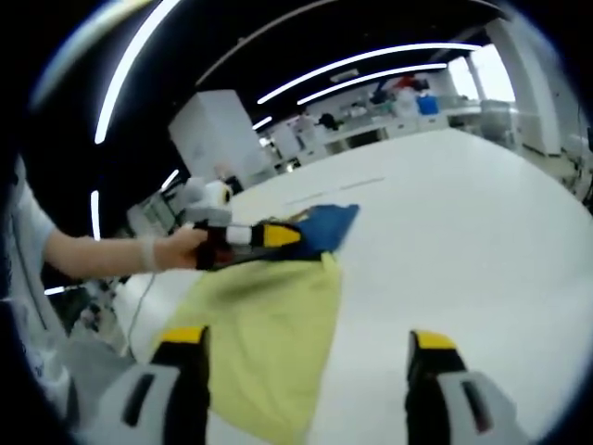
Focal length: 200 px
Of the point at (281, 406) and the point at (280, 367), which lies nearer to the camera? point at (281, 406)
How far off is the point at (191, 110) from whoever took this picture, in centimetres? 222.8
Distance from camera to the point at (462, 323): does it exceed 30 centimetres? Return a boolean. False
